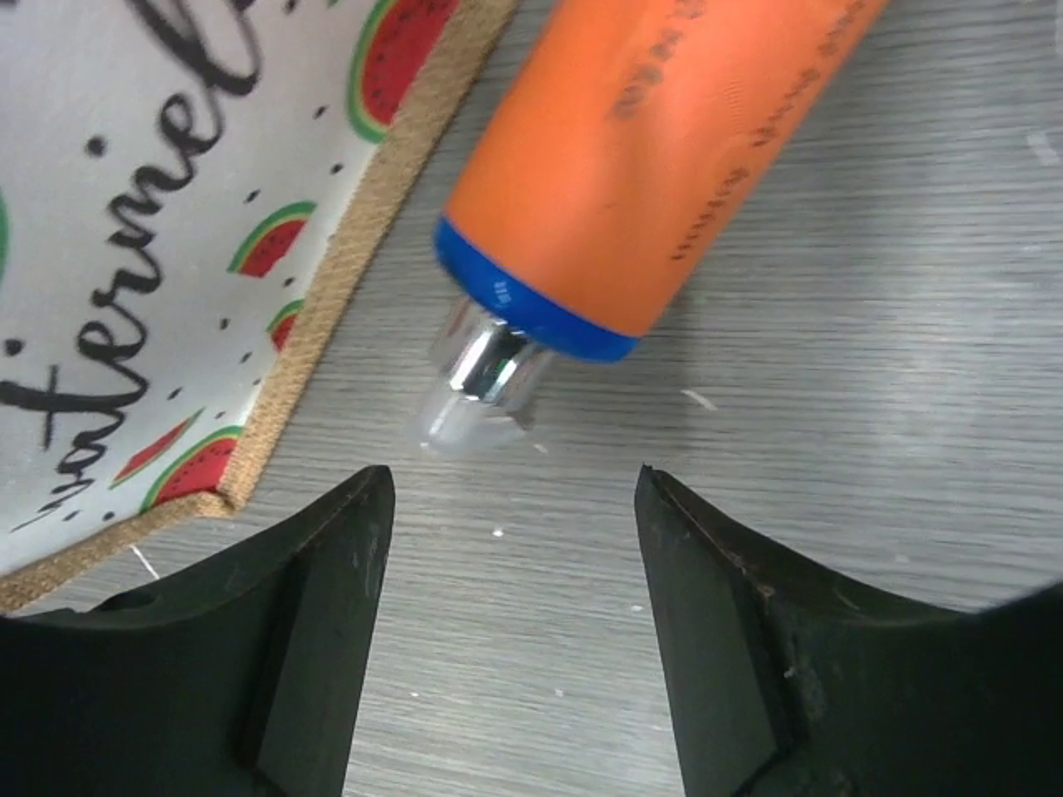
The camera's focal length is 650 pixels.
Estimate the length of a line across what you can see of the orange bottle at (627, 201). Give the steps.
Actual span ≈ 5.0 cm
Edge pixels: (499, 108), (700, 254)
Span in pixels = √((700 - 499)² + (254 - 108)²) = 248 px
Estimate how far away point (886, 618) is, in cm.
6.5
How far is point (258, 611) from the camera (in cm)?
7.9
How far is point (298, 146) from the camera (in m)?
0.15
